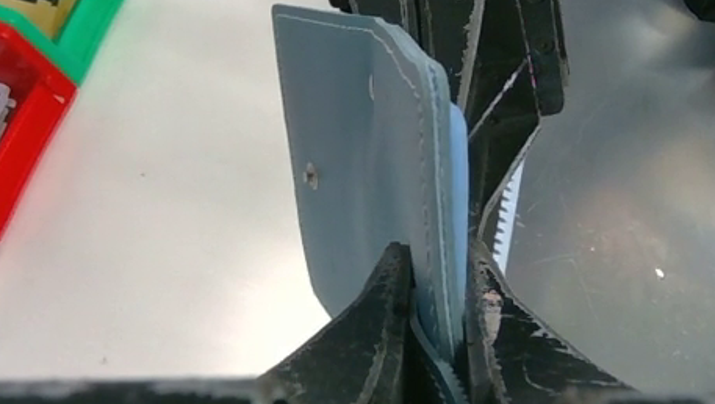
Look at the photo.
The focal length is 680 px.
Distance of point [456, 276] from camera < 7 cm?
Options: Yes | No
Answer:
No
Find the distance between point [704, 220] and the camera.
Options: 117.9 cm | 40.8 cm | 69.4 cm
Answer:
69.4 cm
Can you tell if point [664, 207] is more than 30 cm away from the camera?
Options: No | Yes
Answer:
Yes
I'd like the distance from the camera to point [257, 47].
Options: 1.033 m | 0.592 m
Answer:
0.592 m
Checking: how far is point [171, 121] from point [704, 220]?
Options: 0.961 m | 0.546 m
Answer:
0.546 m
